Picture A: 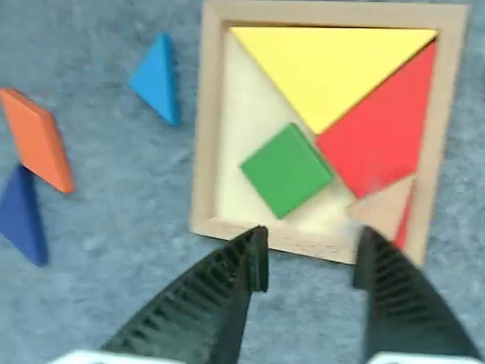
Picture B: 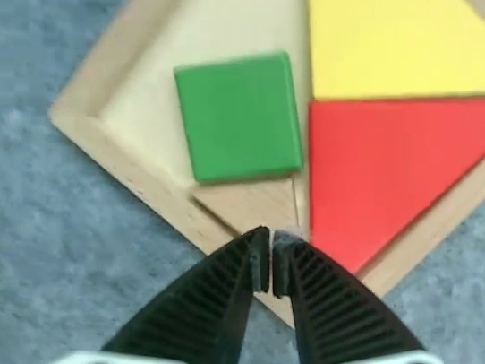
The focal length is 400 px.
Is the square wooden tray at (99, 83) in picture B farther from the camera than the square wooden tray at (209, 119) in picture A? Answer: no
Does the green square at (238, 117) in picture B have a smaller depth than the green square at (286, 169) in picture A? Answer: yes
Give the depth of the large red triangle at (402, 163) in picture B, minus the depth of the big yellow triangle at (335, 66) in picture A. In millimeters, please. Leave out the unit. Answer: -59
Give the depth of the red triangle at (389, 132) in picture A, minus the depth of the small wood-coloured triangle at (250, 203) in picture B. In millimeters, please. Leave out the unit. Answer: 45
